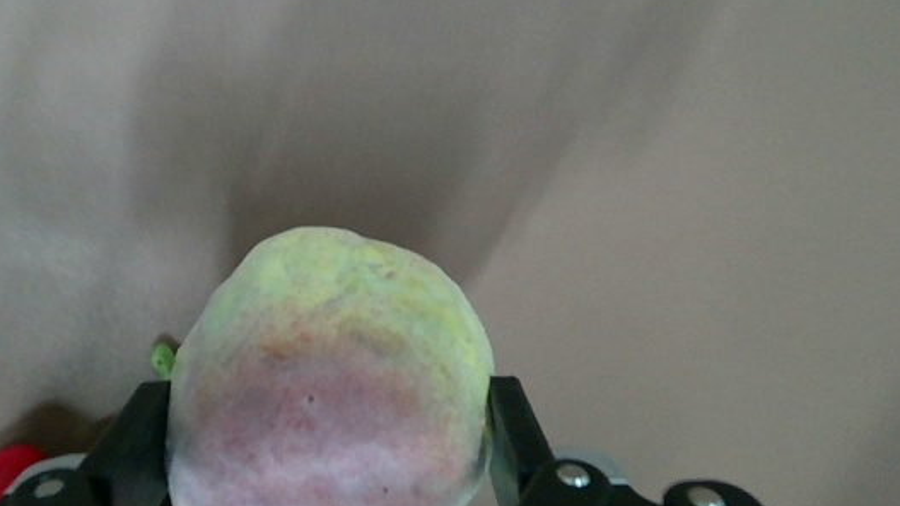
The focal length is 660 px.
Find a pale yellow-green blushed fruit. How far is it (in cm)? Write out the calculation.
Pixel: (328, 435)
Opposite edges: (171, 397), (485, 397)
Apparent span = 485 − 171 = 314 px
Real span ≈ 6.6 cm
Distance from the camera = focal length × real span ÷ apparent span = 660 × 6.6 ÷ 314 = 13.9 cm
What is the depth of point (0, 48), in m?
0.161
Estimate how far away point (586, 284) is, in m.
0.205
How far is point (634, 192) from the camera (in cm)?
19.9
